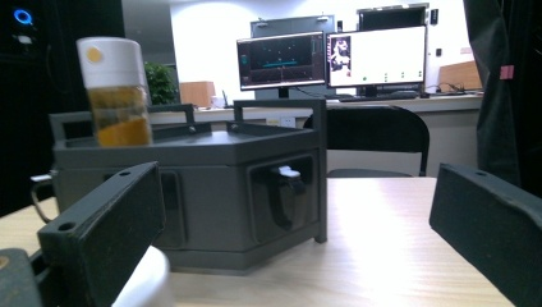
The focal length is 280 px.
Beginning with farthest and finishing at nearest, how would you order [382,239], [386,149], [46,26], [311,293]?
[46,26] > [386,149] > [382,239] > [311,293]

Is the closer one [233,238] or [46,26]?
[233,238]

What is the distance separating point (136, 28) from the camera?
4.22m

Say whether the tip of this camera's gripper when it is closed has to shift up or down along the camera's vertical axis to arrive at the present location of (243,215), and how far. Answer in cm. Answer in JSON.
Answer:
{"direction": "down", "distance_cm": 4.7}

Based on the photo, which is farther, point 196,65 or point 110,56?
point 196,65

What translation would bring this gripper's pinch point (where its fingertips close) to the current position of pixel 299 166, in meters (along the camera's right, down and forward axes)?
(0.020, 0.007, 0.163)

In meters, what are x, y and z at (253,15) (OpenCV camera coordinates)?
(-0.229, -1.906, 3.844)

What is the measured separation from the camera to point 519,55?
43.70 inches

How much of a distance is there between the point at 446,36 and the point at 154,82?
372.0 cm

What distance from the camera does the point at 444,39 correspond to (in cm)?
339.1

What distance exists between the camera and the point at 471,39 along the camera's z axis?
1.23m

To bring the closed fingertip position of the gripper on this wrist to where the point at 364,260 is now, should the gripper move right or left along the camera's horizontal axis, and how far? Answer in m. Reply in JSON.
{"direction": "right", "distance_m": 0.089}

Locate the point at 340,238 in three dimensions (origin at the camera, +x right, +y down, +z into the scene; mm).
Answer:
(84, 101, 332)

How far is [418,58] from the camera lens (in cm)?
170.2

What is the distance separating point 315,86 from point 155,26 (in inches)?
127.02

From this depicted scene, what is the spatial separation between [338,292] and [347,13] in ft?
12.95

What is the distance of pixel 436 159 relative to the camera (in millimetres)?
1536

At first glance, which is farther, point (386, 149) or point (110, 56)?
point (386, 149)

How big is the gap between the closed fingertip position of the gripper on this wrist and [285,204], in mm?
148

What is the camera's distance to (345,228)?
14.17 inches

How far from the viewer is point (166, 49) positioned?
419.8cm

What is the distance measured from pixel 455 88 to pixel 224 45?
3.13 metres

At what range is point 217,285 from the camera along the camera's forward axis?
9.96 inches

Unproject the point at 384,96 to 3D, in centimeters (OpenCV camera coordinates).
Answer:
(72.4, -36.3, 176.7)

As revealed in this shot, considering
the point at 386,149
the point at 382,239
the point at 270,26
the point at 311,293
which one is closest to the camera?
the point at 311,293

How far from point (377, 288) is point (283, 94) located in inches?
74.06

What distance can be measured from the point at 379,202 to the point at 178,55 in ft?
14.22
